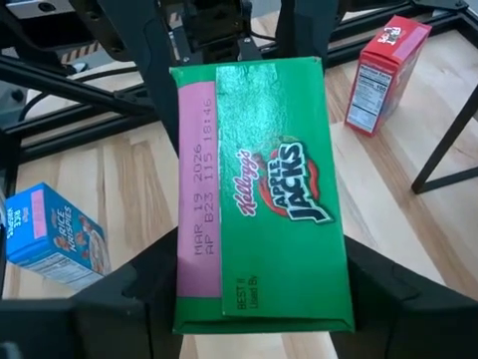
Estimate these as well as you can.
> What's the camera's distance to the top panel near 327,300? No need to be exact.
Approximately 7 centimeters.
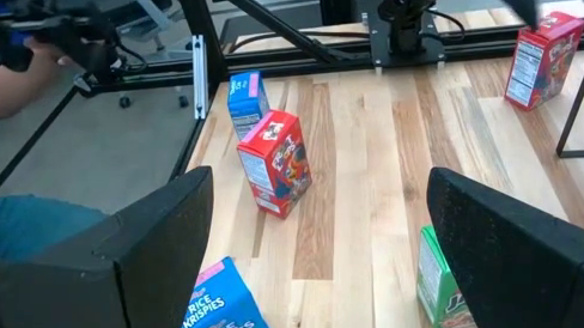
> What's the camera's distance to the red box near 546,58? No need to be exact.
Approximately 51 centimeters.
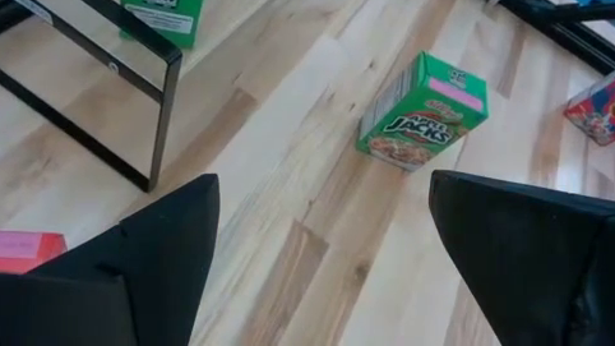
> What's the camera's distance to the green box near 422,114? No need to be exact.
Approximately 37 centimeters.
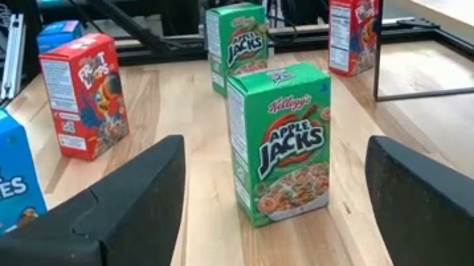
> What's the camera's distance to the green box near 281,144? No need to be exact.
Approximately 33 centimeters.
